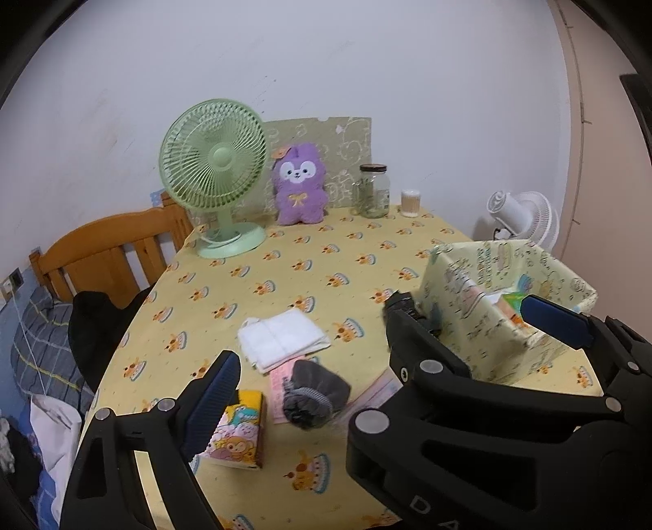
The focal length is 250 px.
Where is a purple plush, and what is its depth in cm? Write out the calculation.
Location: (300, 190)
Endpoints: (274, 186), (324, 182)
Size in the image = sqrt((324 - 274)^2 + (186 - 182)^2) = 50 px
Physical size ≈ 12.8 cm
Depth = focal length * physical size / size in the image = 250 * 12.8 / 50 = 64.0 cm
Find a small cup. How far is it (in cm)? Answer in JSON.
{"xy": [410, 204], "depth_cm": 64.3}
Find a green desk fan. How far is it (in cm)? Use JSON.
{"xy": [214, 163], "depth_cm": 36.3}
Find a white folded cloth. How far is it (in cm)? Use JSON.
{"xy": [283, 338], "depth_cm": 26.4}
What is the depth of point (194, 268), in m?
0.471
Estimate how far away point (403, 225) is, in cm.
60.6
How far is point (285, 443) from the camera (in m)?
0.189
